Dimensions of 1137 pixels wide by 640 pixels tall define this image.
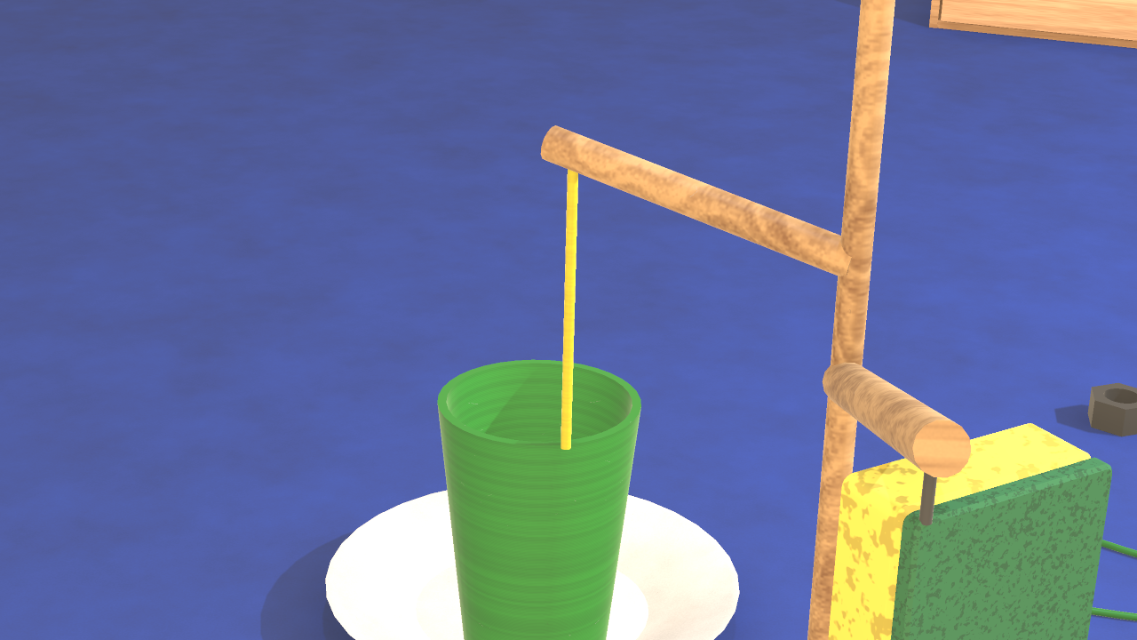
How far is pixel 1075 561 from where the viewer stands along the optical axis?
0.464m

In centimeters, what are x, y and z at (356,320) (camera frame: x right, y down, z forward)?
(-13.4, 0.0, 119.4)

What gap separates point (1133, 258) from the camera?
4.370ft

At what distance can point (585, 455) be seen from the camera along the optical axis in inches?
23.96

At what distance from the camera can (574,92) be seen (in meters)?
1.696

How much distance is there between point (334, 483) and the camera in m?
0.989

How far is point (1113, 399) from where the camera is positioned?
3.561 ft

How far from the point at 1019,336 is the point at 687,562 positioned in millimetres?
393

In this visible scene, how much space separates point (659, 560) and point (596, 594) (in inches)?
10.36

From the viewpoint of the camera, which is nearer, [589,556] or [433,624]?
[589,556]

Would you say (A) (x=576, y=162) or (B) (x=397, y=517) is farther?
(B) (x=397, y=517)

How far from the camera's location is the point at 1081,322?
4.001ft

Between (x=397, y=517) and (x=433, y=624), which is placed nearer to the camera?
(x=433, y=624)

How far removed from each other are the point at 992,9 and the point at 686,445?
1.023 metres

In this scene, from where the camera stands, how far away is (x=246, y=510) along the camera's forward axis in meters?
0.959

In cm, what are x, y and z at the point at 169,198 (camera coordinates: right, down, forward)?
(-29.6, -9.0, 140.1)
